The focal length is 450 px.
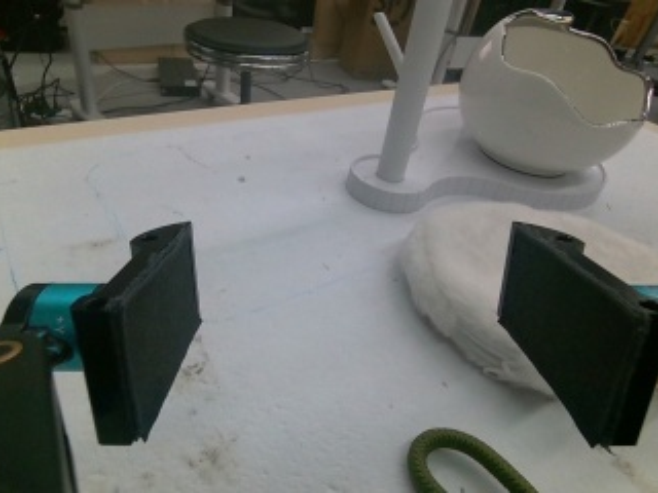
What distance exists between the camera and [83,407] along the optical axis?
0.16 metres

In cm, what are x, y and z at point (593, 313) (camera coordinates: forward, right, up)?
(7.9, 4.6, -1.2)

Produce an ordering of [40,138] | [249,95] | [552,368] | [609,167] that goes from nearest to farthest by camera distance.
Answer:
[552,368] < [40,138] < [609,167] < [249,95]

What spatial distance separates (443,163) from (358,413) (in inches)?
9.10

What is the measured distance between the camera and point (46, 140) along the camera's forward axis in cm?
31.5

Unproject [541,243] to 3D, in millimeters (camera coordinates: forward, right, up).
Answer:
(94, 44, 1)

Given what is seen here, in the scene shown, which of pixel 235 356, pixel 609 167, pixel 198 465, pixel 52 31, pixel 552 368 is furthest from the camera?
pixel 52 31

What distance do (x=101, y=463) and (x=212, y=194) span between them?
0.18 meters

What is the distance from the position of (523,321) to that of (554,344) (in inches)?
0.42

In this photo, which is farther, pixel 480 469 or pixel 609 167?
pixel 609 167

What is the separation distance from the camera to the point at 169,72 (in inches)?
83.53

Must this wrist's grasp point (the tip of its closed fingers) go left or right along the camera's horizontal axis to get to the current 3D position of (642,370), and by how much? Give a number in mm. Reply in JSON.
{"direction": "right", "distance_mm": 44}

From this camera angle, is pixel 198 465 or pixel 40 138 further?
pixel 40 138

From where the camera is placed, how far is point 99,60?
2.19m

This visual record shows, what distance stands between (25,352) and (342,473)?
0.13 metres

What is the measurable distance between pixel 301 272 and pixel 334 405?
0.08 metres

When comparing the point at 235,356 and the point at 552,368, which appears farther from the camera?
the point at 235,356

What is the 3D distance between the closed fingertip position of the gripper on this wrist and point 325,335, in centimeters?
10.5

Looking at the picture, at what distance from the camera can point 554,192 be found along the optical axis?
343mm

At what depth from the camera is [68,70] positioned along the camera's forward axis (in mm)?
1985

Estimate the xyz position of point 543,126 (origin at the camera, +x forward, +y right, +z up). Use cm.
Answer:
(31.4, 14.8, 8.3)

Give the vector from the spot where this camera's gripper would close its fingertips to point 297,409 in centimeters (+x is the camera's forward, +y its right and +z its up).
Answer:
(6.5, -1.8, -5.8)

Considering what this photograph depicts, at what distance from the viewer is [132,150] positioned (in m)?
0.32

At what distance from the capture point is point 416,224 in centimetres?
27.2

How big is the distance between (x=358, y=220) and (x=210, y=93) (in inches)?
76.45

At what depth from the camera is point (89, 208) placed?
260 millimetres

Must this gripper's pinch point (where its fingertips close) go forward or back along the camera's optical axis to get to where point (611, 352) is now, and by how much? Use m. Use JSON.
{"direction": "back", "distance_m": 0.039}
